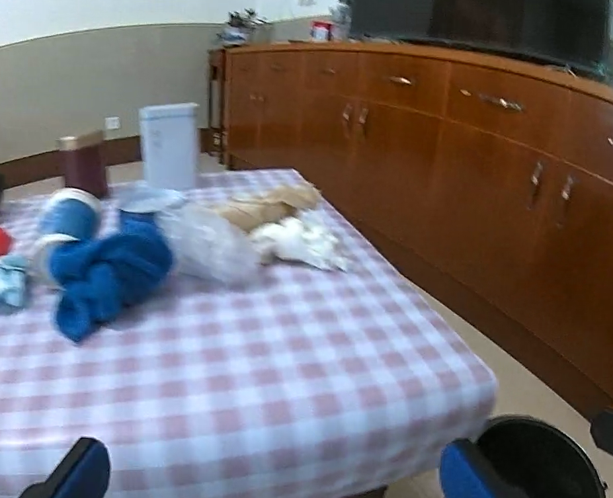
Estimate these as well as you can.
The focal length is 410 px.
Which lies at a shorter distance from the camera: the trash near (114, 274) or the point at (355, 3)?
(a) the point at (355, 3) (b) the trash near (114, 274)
b
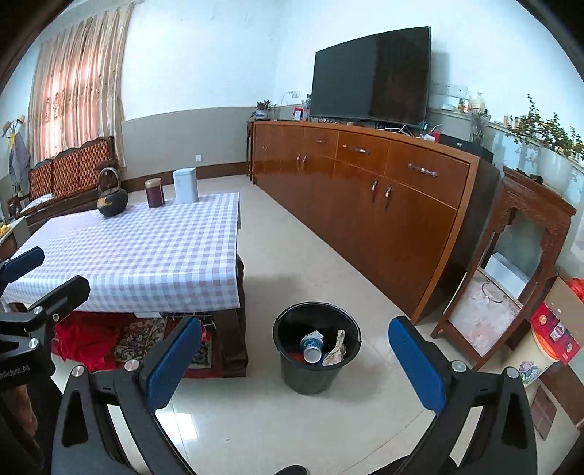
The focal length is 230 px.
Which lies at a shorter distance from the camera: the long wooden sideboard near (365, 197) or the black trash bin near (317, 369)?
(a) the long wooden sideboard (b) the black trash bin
b
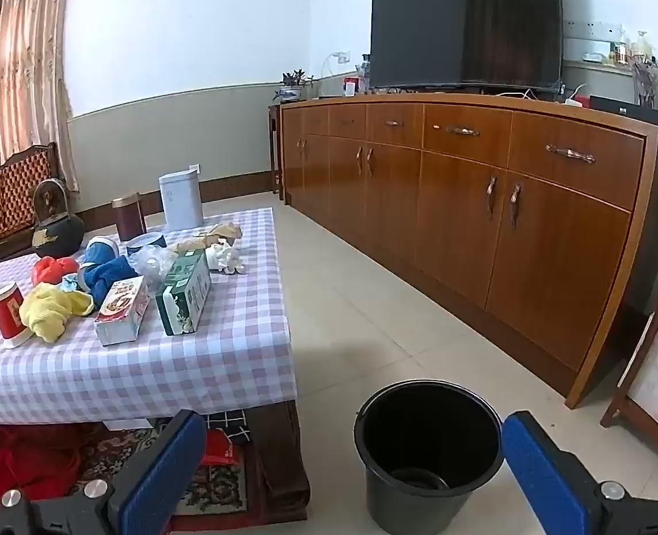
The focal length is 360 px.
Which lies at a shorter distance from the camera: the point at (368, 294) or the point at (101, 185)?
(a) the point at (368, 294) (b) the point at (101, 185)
a
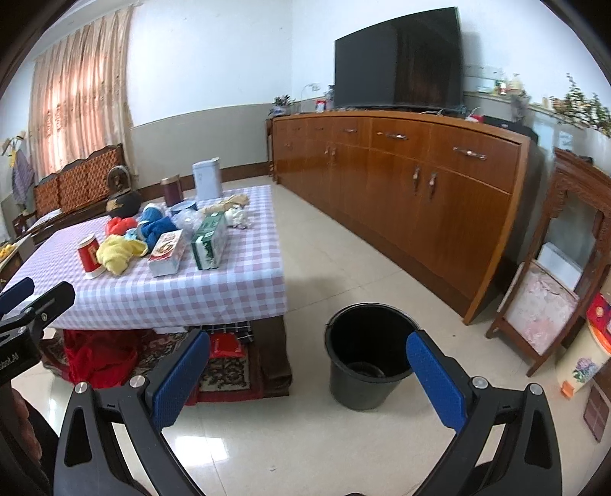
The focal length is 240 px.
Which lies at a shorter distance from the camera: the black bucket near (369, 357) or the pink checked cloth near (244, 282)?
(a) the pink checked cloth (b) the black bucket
a
